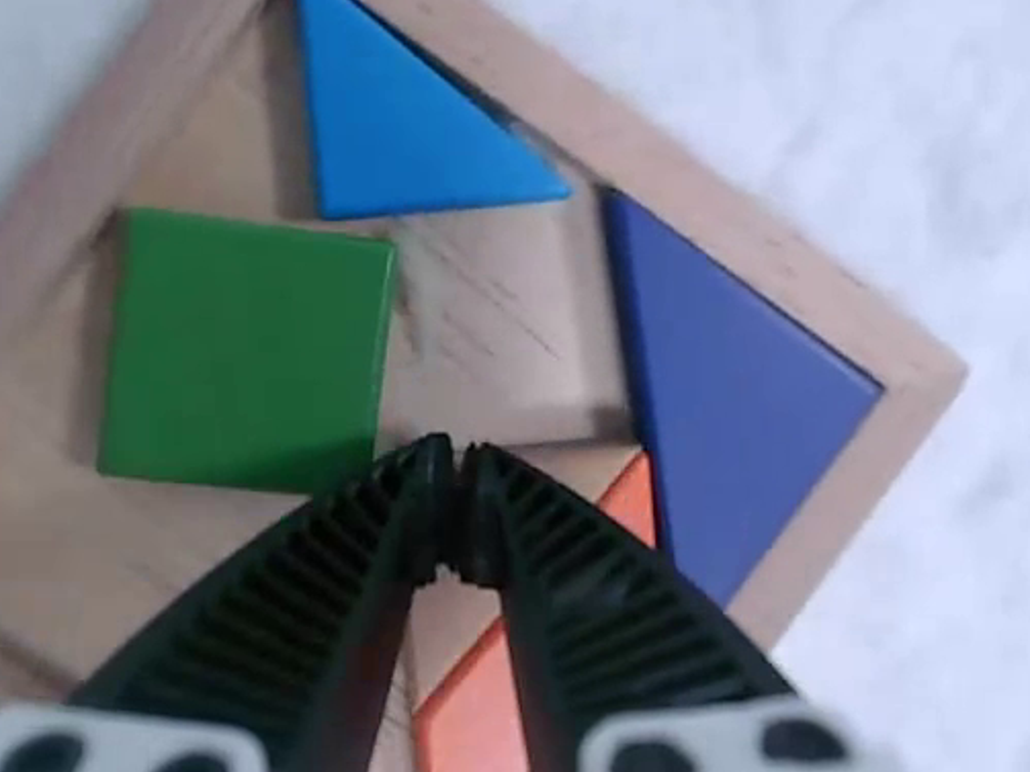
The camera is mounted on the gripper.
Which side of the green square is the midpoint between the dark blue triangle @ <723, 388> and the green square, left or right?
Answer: right
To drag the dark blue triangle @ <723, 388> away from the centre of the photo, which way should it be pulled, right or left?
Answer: right
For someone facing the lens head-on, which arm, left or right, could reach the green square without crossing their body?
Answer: right
